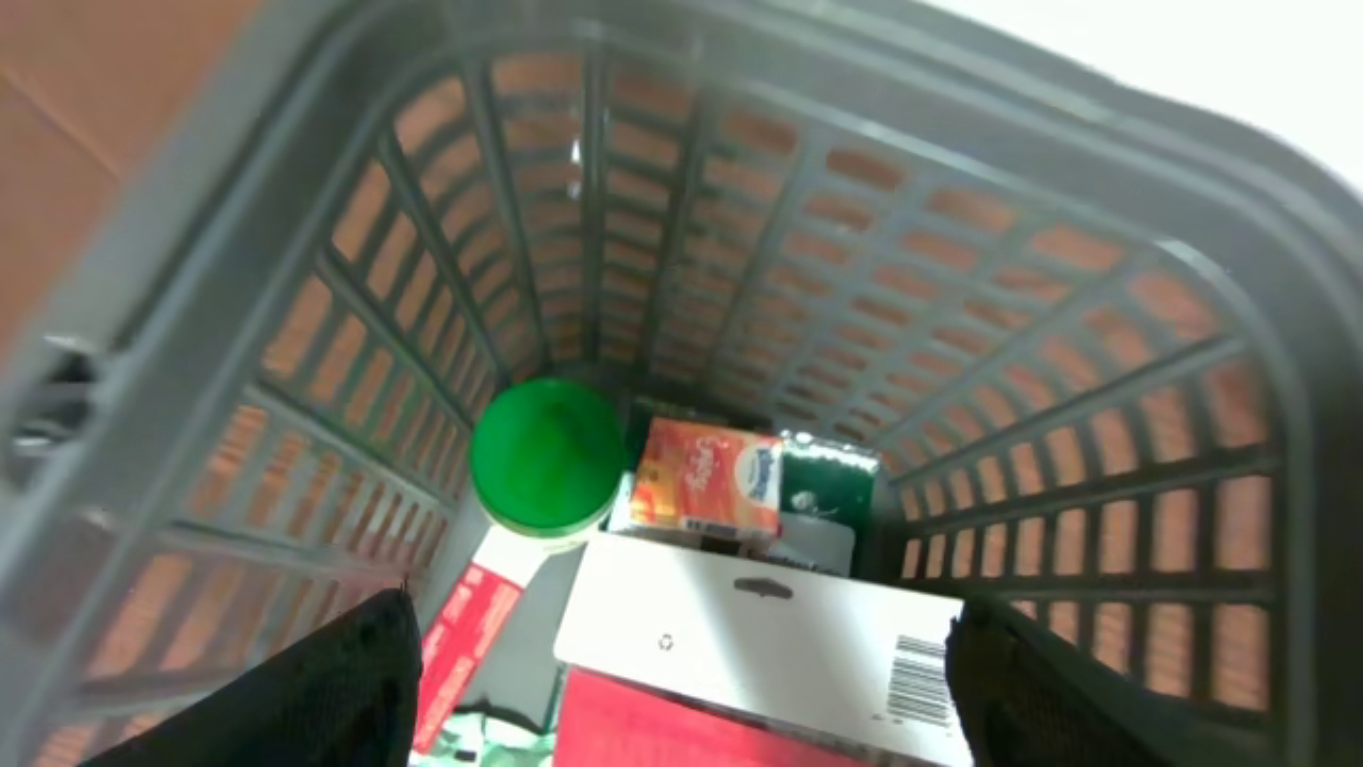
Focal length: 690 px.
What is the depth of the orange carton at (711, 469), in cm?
33.5
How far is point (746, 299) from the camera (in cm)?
28.1
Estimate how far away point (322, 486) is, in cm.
21.5
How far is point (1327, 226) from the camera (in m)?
0.176
